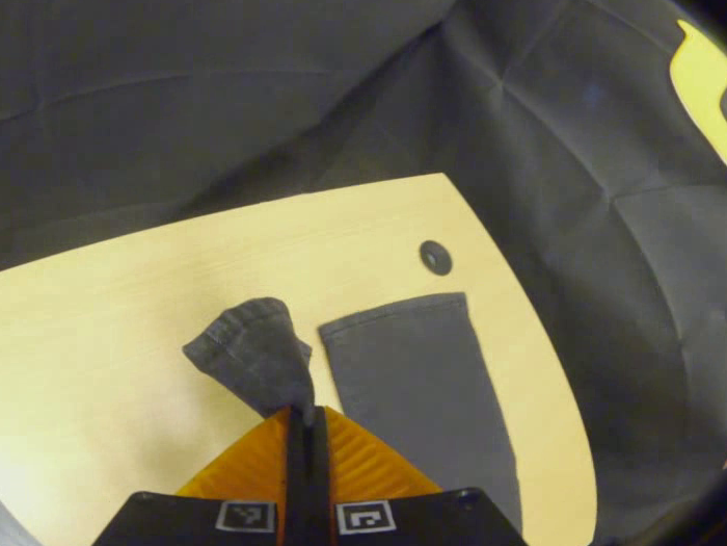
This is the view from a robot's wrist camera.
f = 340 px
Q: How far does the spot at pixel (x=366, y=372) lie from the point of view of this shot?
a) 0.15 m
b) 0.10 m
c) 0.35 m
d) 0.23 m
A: c
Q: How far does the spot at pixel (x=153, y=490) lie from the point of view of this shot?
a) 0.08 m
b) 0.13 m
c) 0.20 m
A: c
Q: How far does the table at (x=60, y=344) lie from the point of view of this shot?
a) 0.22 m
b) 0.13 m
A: a
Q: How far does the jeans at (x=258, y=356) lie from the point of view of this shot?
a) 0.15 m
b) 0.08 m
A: a
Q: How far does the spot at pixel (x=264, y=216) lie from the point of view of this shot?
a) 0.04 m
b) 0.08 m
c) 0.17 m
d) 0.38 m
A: d
